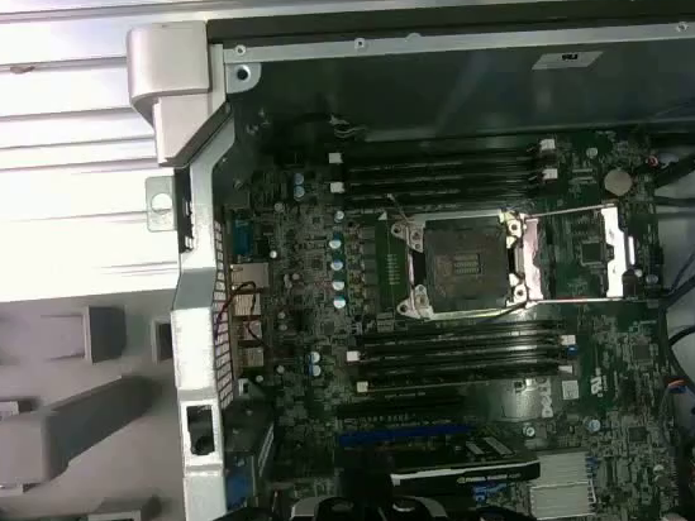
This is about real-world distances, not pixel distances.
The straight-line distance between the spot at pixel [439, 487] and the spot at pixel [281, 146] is 24.1 centimetres.
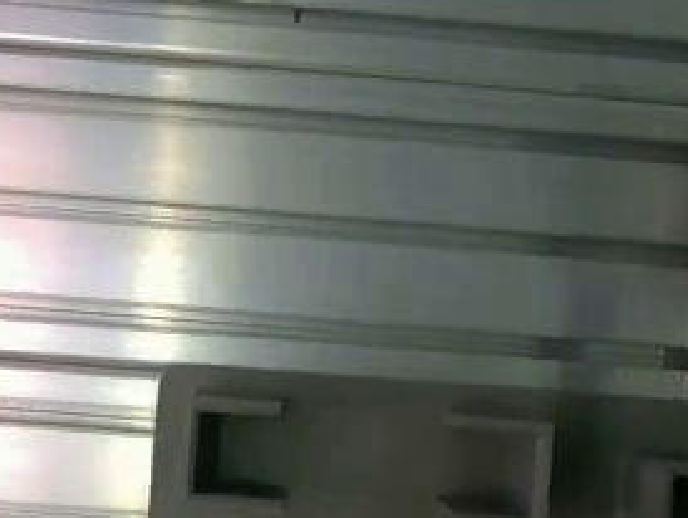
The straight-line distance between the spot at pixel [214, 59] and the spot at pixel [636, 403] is 20.8 centimetres.
